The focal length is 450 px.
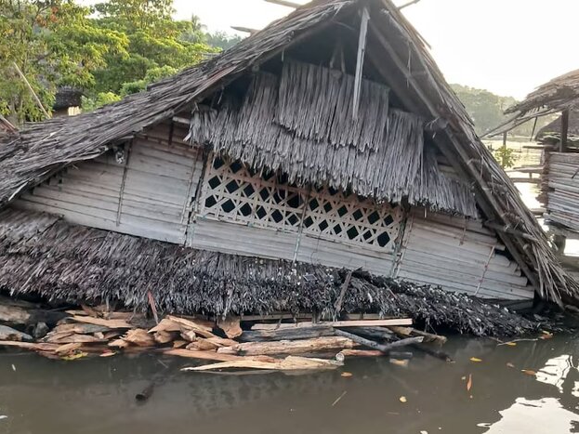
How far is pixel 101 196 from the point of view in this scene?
6.70 meters

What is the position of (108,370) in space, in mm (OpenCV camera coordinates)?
(-2242, 1897, 5574)

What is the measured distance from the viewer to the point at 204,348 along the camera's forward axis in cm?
618

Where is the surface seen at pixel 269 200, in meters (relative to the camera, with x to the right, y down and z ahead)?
(-0.31, -0.26, 6.95)

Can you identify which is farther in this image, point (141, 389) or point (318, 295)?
point (318, 295)

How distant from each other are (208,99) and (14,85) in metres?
8.72

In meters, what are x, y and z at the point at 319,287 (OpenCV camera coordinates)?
(0.44, 1.04, 6.70)

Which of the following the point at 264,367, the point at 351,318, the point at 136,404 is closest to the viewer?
the point at 136,404

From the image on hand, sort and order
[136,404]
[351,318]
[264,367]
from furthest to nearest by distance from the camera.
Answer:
[351,318]
[264,367]
[136,404]

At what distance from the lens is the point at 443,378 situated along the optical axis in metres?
6.19

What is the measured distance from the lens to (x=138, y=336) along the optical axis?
20.0 ft

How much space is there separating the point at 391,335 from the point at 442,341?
85 cm

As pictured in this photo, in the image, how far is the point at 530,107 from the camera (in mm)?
9745

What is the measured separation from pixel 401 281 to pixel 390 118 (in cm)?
261

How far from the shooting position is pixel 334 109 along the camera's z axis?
22.3ft

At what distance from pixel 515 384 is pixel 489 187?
281 cm

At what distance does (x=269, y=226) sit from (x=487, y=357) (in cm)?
384

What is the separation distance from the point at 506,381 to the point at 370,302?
2069 mm

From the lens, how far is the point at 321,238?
720 centimetres

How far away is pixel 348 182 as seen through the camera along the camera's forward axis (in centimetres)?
654

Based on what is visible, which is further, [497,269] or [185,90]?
[497,269]

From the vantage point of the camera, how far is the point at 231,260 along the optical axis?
22.3 feet
